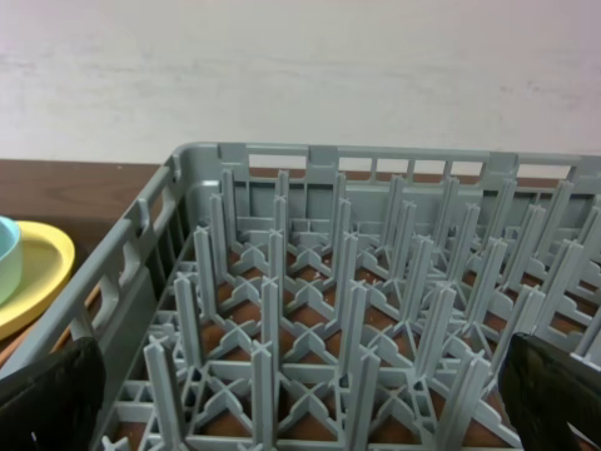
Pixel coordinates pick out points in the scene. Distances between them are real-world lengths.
The distance from point <6, 350> to point <319, 237> is 0.285 m.
The distance from point <281, 43> to point <319, 295> is 0.357 m.
The distance from point <64, 267> to point <391, 249> is 0.315 m.
Measured from the camera, point <145, 333> is 0.304 m away.
Point <319, 295> sits 0.350 m from the camera.
The depth of point <64, 267> is 0.362 m.
Point <6, 350> sits 0.299 m from the camera.
